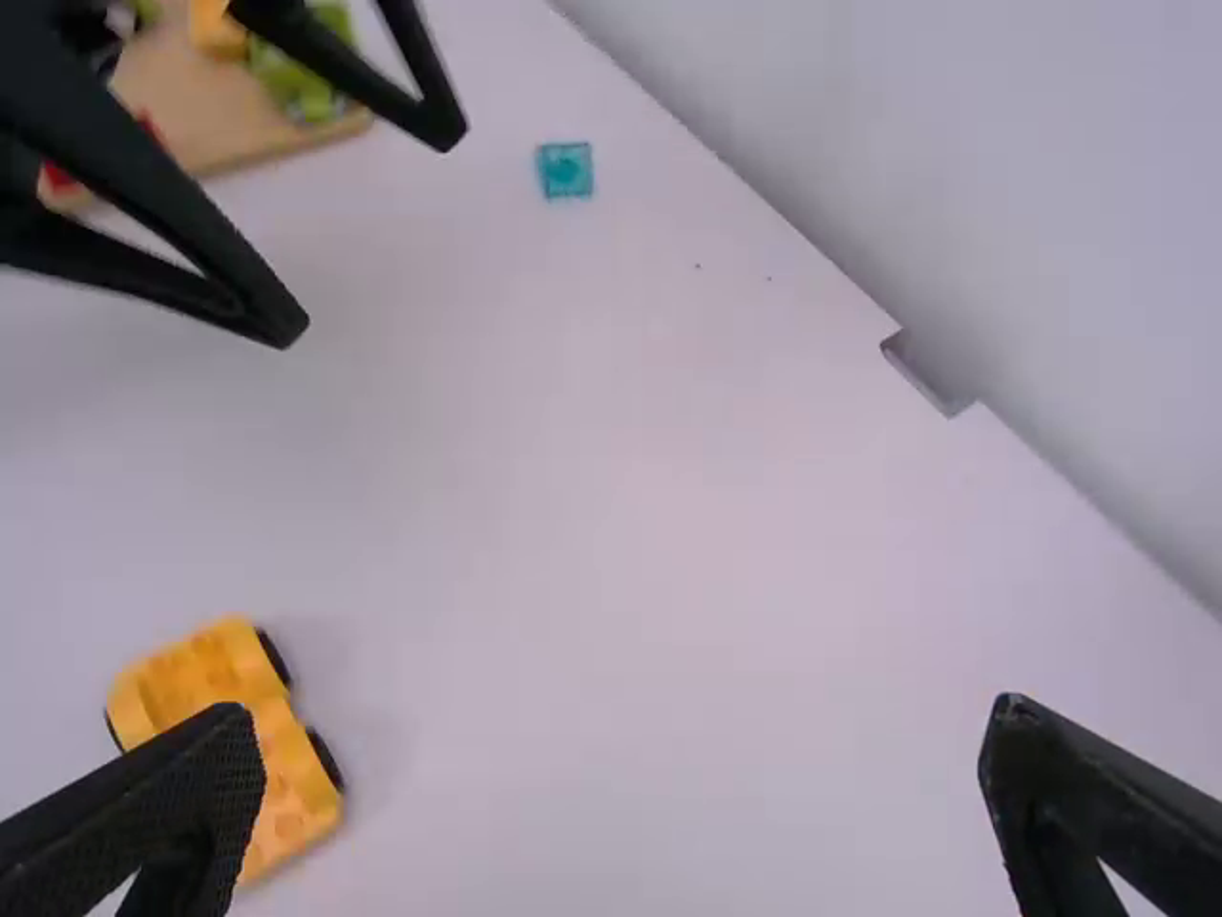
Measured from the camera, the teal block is 0.494 m away.
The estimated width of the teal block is 0.038 m.
